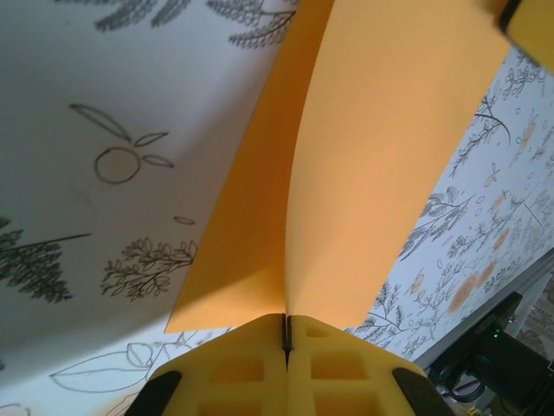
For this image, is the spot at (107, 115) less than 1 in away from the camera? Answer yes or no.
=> no
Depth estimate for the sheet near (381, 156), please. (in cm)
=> 11.6
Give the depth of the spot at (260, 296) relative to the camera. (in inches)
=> 4.5
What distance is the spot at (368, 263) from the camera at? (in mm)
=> 143
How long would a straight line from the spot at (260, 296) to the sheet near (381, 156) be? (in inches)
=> 2.5
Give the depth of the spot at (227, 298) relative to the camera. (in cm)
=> 10.6
